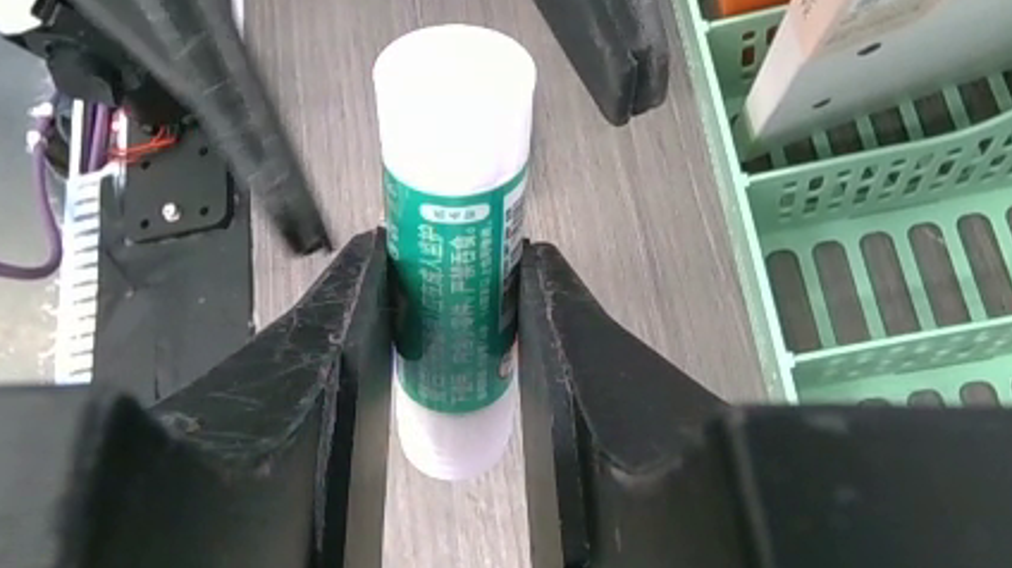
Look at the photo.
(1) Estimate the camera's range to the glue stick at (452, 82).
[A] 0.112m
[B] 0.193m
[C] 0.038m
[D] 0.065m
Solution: [A] 0.112m
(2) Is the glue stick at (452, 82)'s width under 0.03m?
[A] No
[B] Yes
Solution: [B] Yes
